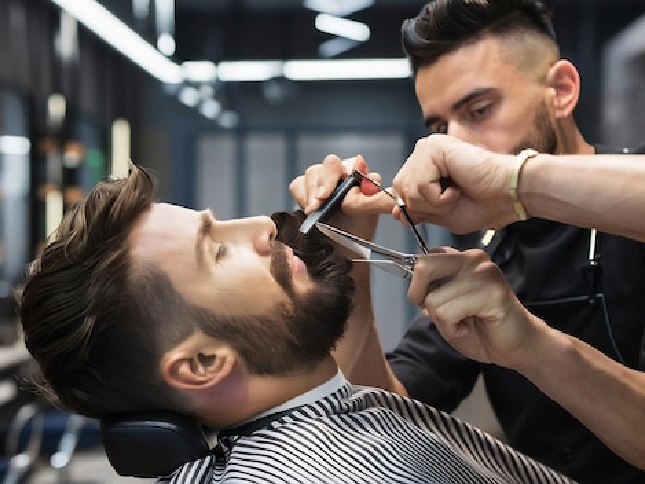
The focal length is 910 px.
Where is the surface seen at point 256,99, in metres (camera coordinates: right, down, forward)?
(-0.40, -0.87, 5.56)

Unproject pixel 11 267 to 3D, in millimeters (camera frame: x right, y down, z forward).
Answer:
(-2022, 166, 5929)

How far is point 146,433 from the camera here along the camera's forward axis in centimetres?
128

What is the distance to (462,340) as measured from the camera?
137 centimetres

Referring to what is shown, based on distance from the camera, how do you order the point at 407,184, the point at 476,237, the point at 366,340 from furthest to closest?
the point at 476,237 → the point at 366,340 → the point at 407,184

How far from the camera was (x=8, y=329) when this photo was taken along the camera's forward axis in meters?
5.49

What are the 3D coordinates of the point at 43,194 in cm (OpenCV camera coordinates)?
(-193, -33, 629)

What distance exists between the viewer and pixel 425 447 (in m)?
1.44

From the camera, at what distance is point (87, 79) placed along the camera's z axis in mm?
6703

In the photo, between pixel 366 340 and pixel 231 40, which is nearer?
pixel 366 340

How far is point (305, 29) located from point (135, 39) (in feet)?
4.72

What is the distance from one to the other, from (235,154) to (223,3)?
3.18ft

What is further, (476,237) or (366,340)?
(476,237)

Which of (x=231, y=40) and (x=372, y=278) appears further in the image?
(x=231, y=40)

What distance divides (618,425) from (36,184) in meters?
5.38

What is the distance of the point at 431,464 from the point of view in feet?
4.62

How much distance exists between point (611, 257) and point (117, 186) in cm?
90

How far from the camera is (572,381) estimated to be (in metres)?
1.36

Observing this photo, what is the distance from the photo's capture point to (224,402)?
4.67 feet

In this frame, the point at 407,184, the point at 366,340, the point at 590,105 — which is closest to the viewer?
the point at 407,184

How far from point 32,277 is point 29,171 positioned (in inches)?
194

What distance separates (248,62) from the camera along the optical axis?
5.40m

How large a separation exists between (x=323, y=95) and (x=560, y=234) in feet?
12.2
